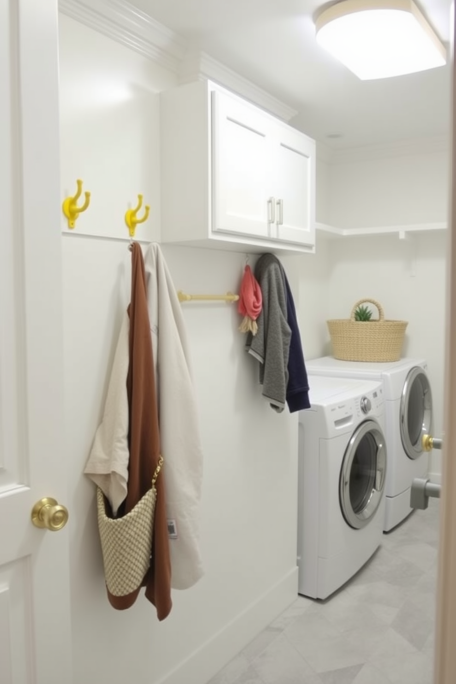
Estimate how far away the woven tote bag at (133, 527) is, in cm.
157.0
